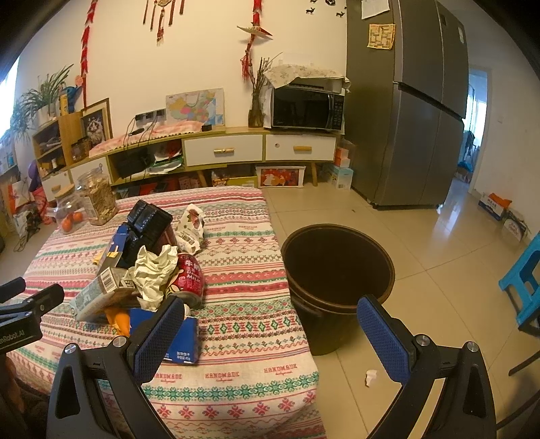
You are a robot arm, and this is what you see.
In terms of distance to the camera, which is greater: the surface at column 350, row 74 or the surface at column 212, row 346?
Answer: the surface at column 350, row 74
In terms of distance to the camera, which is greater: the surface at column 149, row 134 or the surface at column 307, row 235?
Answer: the surface at column 149, row 134
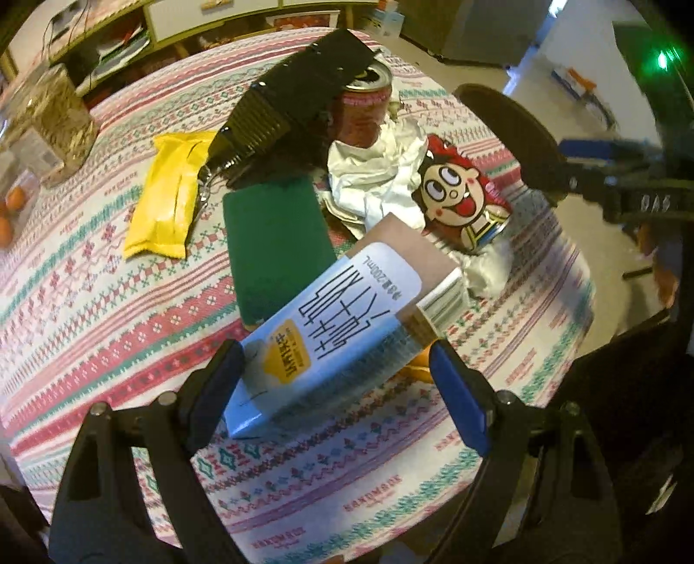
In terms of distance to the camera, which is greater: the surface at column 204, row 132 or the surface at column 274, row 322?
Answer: the surface at column 204, row 132
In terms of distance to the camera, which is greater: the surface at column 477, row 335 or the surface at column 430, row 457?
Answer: the surface at column 477, row 335
